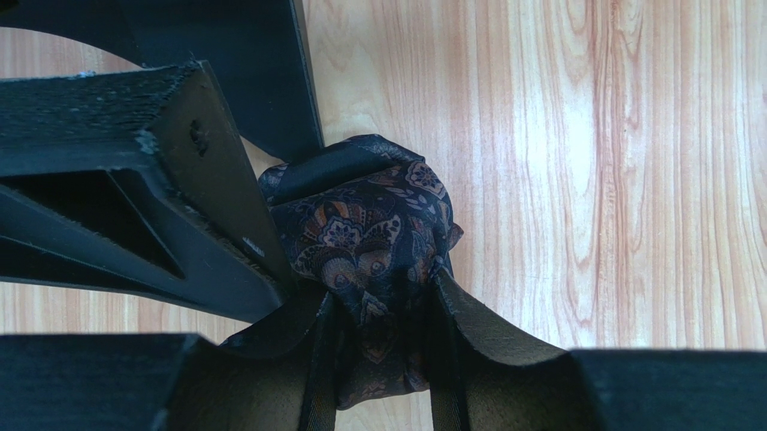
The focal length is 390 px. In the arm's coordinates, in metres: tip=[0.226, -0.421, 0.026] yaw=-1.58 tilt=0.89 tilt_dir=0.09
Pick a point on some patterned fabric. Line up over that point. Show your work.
Patterned fabric: at (371, 234)
Spot straight below the gripper: (386, 268)
Offset right in the image ≈ -0.001 m
Offset up in the image ≈ 0.014 m
Image right, in the arm's axes = (cos(yaw), sin(yaw)) = (cos(-1.58), sin(-1.58)) = (-0.009, -1.000)
Image up, in the arm's axes = (-sin(yaw), cos(yaw)) = (1.000, -0.009)
Move = offset right * image right + offset up * image up = -0.001 * (-0.009, -1.000) + 0.014 * (1.000, -0.009) = (0.014, 0.001) m
New position = tip + move = (0.226, -0.421) + (0.014, 0.001) = (0.240, -0.420) m
Distance to move = sqrt(0.014^2 + 0.001^2) = 0.014 m
Lined up to begin with (within 0.02 m)? 0.014 < 0.02, so yes
